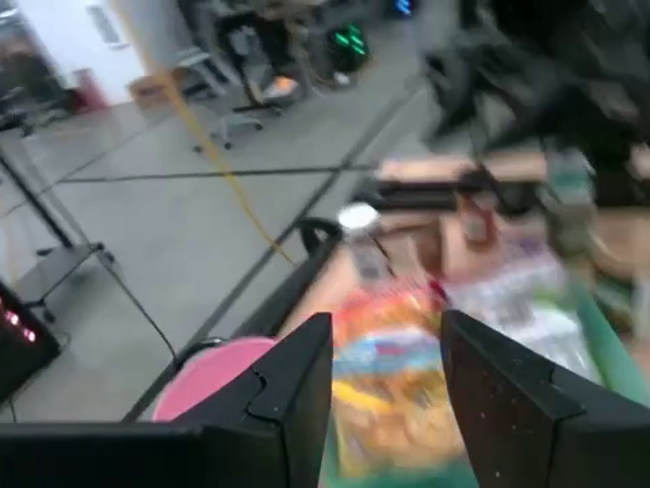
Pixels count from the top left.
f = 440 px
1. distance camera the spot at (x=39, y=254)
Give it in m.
3.0m
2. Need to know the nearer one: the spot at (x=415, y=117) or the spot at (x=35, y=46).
The spot at (x=415, y=117)
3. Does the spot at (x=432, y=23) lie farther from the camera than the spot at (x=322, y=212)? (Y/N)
Y
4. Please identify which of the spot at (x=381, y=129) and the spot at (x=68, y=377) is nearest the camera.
The spot at (x=68, y=377)
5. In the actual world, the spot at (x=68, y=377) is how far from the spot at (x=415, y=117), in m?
2.8m
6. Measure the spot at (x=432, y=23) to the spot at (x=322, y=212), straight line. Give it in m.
4.0m
